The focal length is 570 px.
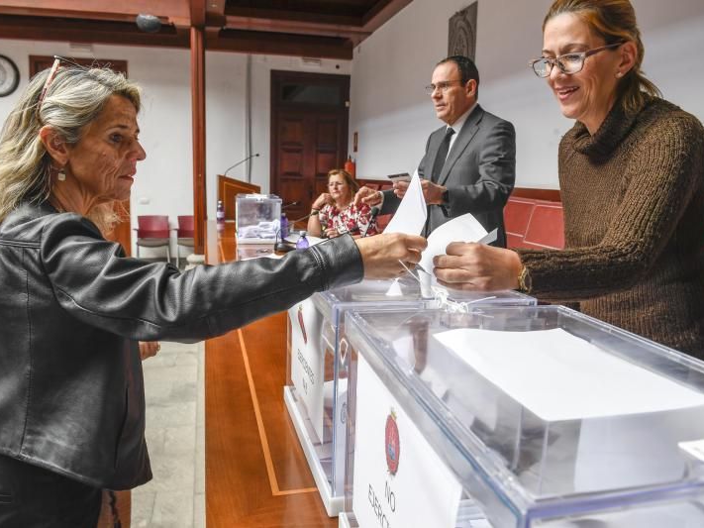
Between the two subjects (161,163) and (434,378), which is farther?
(161,163)

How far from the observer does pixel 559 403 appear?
0.51m

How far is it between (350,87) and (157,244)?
367 cm

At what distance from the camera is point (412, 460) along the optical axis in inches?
20.7

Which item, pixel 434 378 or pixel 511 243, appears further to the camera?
pixel 511 243

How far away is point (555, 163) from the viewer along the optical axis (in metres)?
3.78

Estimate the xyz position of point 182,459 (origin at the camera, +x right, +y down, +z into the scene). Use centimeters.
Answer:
(-85, 98, 287)

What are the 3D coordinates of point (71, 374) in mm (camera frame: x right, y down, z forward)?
(-404, 160, 821)

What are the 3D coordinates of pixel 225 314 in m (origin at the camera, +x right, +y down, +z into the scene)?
(-0.16, 0.06, 0.71)

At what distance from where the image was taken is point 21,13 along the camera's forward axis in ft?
20.9

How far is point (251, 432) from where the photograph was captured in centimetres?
112

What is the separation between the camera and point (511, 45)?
4.29 metres

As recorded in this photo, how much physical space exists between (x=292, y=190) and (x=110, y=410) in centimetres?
781

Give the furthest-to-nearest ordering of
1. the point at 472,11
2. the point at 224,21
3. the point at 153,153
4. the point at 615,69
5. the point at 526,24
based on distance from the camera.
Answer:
the point at 153,153 → the point at 224,21 → the point at 472,11 → the point at 526,24 → the point at 615,69

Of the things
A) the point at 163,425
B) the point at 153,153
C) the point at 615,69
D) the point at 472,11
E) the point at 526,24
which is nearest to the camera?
the point at 615,69

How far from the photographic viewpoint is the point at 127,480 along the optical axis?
2.89 ft

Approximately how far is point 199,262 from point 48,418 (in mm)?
4425

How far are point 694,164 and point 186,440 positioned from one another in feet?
9.22

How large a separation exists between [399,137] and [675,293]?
19.4ft

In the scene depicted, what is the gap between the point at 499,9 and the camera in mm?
4435

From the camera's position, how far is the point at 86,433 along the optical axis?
2.68 ft

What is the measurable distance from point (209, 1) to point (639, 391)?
19.8 feet

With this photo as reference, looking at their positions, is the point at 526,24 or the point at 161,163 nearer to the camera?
the point at 526,24
